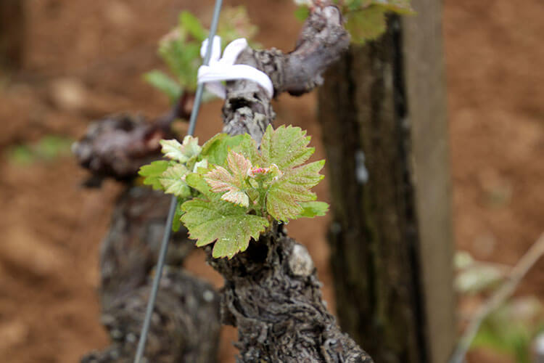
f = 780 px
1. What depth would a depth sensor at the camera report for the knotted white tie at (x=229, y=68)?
That's 17.3 in.
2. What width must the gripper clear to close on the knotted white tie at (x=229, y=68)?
It's about 1.8 in across.
